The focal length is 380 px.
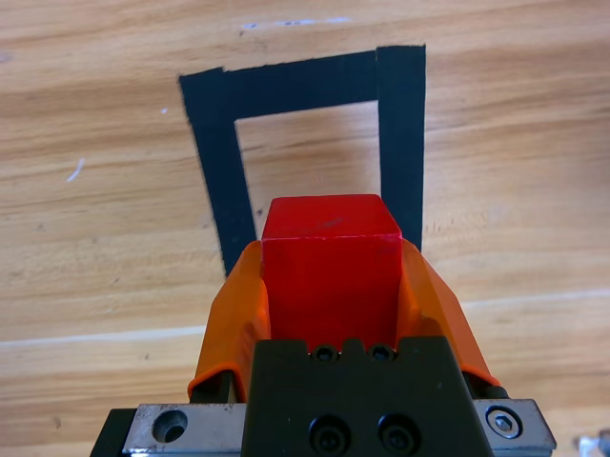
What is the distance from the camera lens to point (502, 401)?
7.7 centimetres

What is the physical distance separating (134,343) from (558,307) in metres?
0.240

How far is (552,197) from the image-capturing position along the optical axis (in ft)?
0.579

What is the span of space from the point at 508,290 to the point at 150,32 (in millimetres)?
211

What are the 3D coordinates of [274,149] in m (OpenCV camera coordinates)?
(-0.014, -0.037, 0.169)

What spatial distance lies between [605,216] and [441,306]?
13.8cm

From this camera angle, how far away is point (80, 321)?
0.212 meters

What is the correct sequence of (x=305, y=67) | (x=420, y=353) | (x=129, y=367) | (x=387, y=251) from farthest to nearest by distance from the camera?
(x=129, y=367), (x=305, y=67), (x=387, y=251), (x=420, y=353)

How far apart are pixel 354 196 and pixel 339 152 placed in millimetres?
38

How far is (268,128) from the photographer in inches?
6.49

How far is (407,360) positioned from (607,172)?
0.160 m

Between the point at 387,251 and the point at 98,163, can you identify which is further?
the point at 98,163

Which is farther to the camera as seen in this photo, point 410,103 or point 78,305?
point 78,305

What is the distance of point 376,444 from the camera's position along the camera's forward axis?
0.205ft

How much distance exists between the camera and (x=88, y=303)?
0.206 meters

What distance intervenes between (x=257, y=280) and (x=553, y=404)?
0.756 ft

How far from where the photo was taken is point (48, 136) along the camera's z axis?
6.59 inches

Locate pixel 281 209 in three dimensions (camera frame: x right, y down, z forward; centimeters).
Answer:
(-0.8, -0.7, 12.9)

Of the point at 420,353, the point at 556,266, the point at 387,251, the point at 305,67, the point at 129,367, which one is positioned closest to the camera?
the point at 420,353

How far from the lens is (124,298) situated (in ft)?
0.672

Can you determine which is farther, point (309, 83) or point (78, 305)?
point (78, 305)

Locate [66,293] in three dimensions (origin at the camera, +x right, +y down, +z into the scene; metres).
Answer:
(-0.131, 0.034, 0.204)

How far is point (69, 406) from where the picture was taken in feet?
0.793
